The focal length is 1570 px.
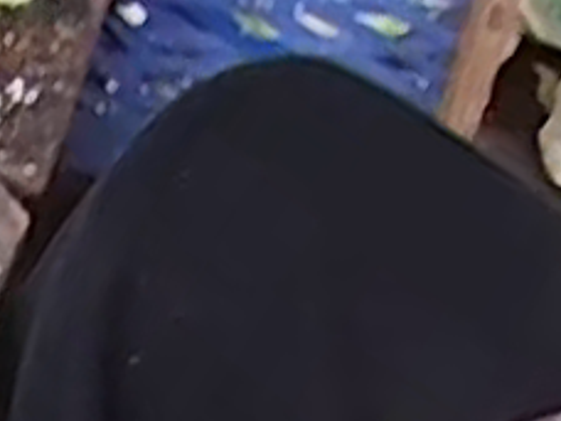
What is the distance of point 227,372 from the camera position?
46.3cm

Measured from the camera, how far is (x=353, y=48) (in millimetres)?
895

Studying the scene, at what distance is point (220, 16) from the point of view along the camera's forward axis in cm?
89.6

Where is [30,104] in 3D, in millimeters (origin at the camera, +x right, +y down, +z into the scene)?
(-111, -47, 696)

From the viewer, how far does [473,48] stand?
2.931 feet

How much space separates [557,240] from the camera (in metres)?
0.50

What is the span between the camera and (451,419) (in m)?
0.45

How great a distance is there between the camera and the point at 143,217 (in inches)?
18.78

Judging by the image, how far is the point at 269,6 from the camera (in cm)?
90.7

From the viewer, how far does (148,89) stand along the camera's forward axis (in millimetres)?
868

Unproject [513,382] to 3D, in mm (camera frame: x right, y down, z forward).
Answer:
(66, 49, 453)

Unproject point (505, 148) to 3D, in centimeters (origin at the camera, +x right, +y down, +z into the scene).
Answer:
(17.4, -4.8, 123.0)
